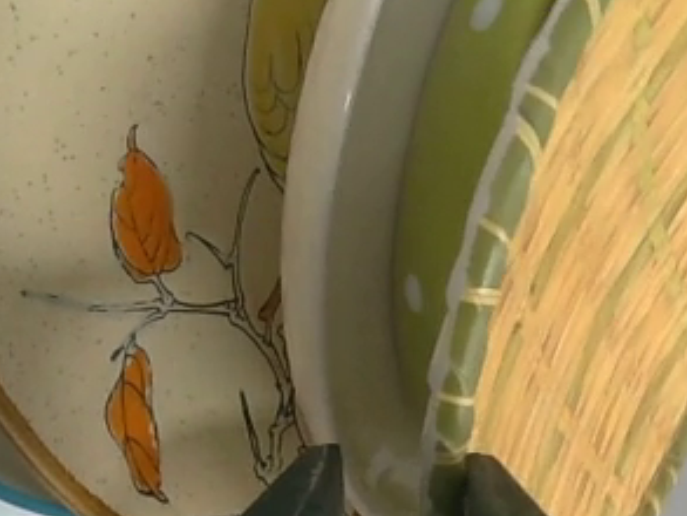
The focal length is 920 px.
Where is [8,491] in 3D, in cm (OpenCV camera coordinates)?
(-5.8, 4.1, 16.0)

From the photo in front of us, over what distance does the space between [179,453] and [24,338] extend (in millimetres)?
48

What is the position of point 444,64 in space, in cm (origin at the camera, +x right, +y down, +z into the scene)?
(1.5, -2.9, 14.1)

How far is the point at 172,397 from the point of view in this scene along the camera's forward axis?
18.6cm

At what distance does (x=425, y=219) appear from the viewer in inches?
5.75

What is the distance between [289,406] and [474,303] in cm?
8.7

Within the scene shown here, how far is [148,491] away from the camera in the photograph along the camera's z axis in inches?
7.07

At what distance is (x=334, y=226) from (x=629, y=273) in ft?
0.237

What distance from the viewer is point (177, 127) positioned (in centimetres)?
16.8

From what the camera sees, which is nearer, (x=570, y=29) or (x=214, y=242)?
(x=570, y=29)

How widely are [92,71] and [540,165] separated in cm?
7.1

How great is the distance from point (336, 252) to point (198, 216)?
0.041m

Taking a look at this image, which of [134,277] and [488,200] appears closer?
[488,200]

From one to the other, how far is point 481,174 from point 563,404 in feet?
0.224

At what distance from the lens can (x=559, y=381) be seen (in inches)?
7.08

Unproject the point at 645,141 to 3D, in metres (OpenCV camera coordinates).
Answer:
(0.057, -0.022, 0.173)

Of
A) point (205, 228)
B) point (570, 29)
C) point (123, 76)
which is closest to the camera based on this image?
point (570, 29)

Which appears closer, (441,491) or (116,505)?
(441,491)

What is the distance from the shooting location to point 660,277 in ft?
0.647

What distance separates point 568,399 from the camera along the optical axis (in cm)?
18.4

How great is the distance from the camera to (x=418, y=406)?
0.158 metres

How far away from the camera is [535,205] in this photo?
149mm

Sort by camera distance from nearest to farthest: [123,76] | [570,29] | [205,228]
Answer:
[570,29]
[123,76]
[205,228]
